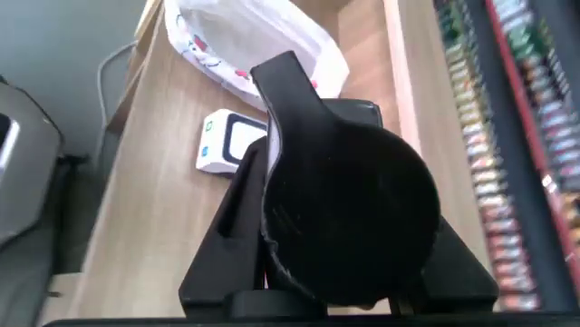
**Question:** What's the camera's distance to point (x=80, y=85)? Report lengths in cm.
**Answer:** 102 centimetres

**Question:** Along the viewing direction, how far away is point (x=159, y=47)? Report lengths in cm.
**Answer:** 47 centimetres

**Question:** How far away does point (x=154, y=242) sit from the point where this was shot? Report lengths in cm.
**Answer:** 39 centimetres

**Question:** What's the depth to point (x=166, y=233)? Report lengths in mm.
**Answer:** 407 millimetres

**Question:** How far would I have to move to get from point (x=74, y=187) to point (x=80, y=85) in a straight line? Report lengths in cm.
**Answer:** 36 centimetres

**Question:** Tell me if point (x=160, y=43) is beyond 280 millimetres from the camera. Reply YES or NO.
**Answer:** YES

